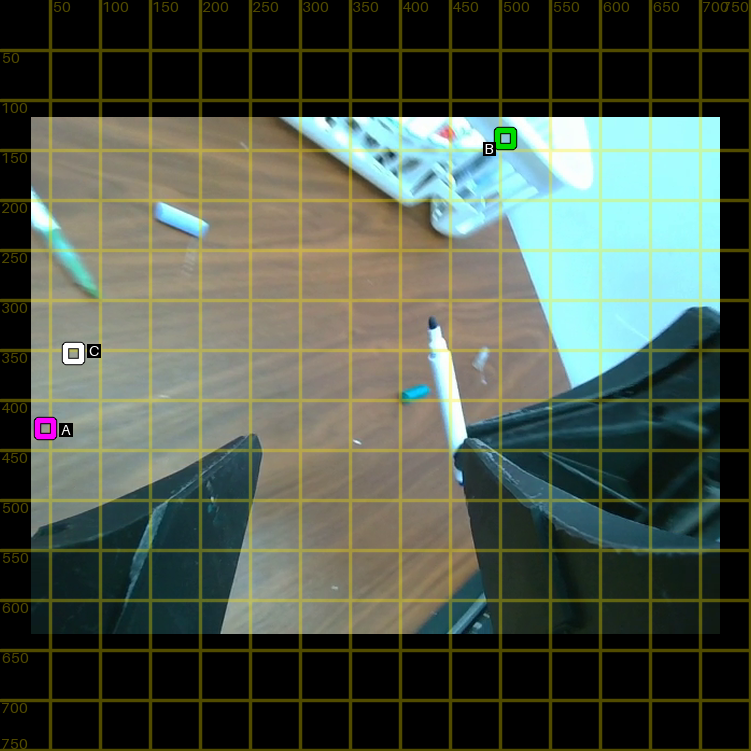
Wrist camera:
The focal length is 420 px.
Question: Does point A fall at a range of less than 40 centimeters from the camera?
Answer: yes

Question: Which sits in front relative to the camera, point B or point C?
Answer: point C

